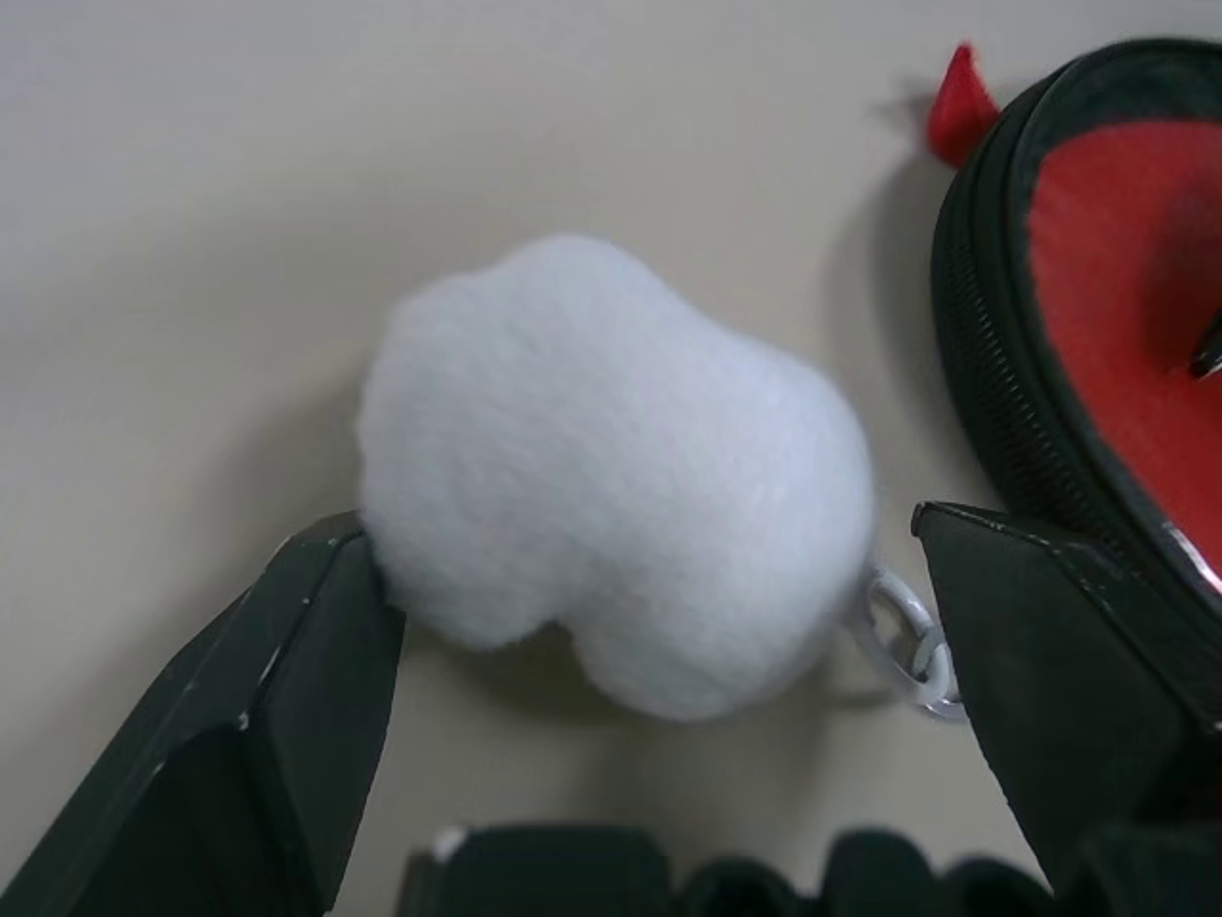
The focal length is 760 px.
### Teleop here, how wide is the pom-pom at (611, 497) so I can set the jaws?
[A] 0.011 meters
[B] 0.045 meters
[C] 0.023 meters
B

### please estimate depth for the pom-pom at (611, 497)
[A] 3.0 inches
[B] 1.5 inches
A

